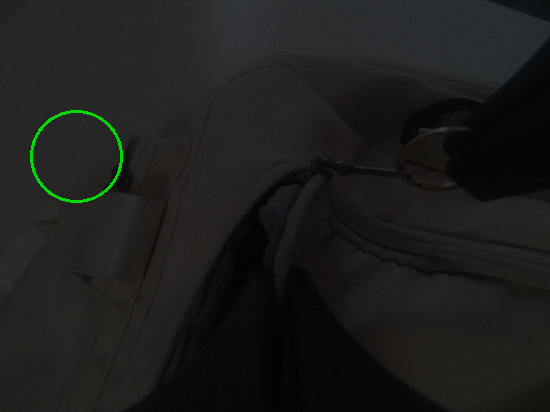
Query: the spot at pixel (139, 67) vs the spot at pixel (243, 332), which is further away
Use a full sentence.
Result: Of the pair the spot at pixel (139, 67) and the spot at pixel (243, 332), the one farther out is the spot at pixel (139, 67).
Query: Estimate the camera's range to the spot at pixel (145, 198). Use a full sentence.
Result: The estimated depth of the spot at pixel (145, 198) from the camera is 19.4 centimetres.
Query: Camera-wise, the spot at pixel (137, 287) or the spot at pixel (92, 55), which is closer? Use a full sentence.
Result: Of the spot at pixel (137, 287) and the spot at pixel (92, 55), the camera is closer to the spot at pixel (137, 287).
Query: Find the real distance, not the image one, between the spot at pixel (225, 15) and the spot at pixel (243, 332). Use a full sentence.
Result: The 3D distance between the spot at pixel (225, 15) and the spot at pixel (243, 332) comes to 43.5 centimetres.
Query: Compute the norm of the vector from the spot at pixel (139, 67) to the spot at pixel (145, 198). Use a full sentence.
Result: The spot at pixel (139, 67) and the spot at pixel (145, 198) are 26.5 centimetres apart.
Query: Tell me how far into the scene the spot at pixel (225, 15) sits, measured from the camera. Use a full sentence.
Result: The z-distance from the camera to the spot at pixel (225, 15) is 45.9 centimetres.
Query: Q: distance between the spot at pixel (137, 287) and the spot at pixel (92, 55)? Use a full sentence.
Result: Between the spot at pixel (137, 287) and the spot at pixel (92, 55), the distance is 31.4 centimetres.
